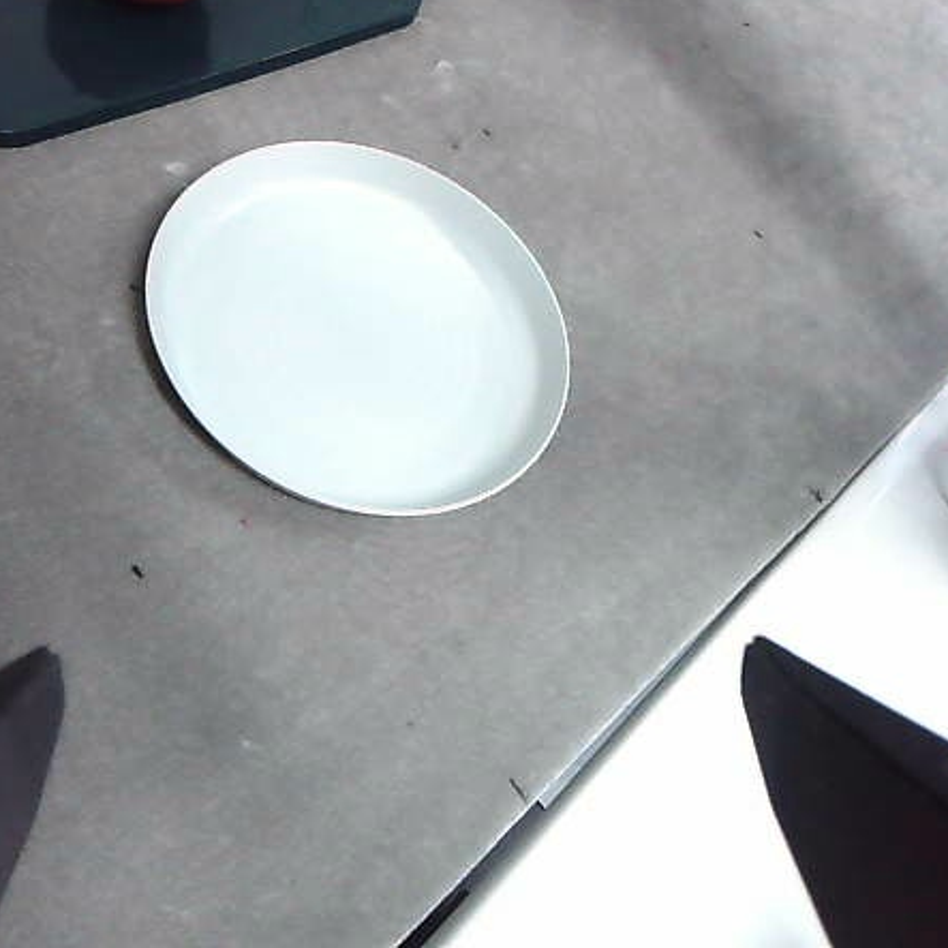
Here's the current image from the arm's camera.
Does the dark tray at pixel 26,54 lie within pixel columns width / 2 to width?
No
If a printed copy of the photo were rotated by 180 degrees twice, where would the dark tray at pixel 26,54 be, left or right?
Left
